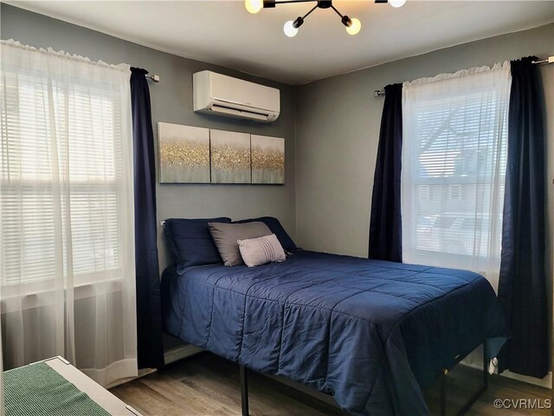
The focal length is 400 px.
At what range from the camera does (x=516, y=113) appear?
278cm

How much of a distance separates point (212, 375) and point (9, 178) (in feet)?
6.33

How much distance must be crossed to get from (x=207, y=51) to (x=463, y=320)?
8.72 feet

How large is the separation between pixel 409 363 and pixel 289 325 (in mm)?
634

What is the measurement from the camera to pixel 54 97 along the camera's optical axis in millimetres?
2506

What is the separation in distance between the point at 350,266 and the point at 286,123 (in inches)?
72.9

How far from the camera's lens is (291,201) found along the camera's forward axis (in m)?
4.27

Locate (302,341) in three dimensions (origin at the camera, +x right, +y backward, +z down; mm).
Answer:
(134, -2102, 702)

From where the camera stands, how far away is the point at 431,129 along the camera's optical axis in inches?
126

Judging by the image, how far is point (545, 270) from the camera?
274 centimetres

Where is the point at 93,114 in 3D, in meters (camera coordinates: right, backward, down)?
(-1.23, -2.68, -0.62)

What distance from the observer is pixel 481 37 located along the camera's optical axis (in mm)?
2949

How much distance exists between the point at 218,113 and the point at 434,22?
1775 mm

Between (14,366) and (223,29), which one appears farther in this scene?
(223,29)

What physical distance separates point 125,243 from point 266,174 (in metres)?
1.58

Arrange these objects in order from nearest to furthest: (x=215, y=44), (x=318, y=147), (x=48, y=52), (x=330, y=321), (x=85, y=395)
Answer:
(x=85, y=395), (x=330, y=321), (x=48, y=52), (x=215, y=44), (x=318, y=147)

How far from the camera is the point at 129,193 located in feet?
9.29

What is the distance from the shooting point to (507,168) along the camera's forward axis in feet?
9.22

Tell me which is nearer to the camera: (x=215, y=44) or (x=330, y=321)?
(x=330, y=321)

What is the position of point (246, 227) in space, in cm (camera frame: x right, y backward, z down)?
(-26, -336, 16)

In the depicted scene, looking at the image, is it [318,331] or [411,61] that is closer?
[318,331]

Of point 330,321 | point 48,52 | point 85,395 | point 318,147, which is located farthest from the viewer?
point 318,147

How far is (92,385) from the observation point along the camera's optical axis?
63.0 inches
